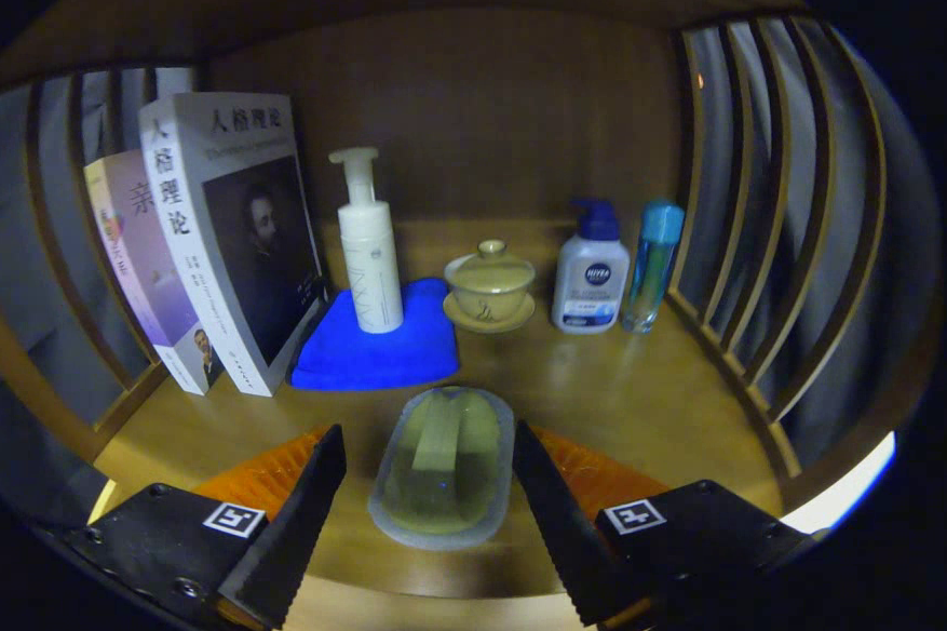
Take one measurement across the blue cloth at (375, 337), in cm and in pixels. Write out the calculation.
True span: about 12.7 cm
Edge pixels: (302, 349), (451, 326)
Span in pixels = sqrt((451 - 302)^2 + (349 - 326)^2) = 151 px
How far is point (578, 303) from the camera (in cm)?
28.1
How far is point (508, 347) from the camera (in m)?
0.296
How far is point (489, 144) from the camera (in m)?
0.305
